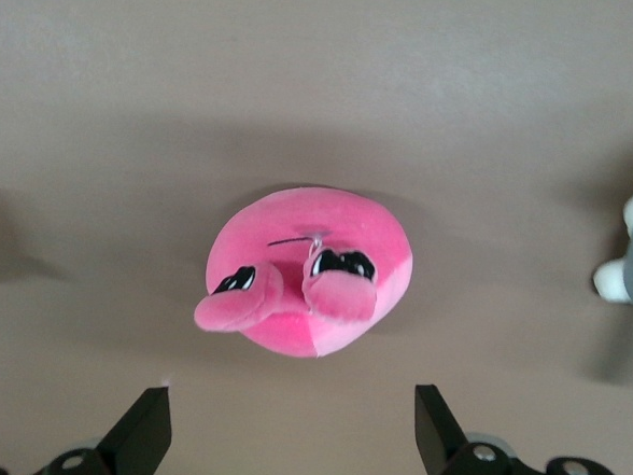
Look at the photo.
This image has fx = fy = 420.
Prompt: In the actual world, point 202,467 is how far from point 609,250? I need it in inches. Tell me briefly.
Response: It comes to 22.2 in.

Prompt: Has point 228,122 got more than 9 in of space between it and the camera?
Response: Yep.

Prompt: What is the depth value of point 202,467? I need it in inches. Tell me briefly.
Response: Looks like 22.2 in.

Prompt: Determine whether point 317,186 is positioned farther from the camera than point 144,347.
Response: Nope.

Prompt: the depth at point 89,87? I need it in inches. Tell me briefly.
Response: 16.8 in or so.

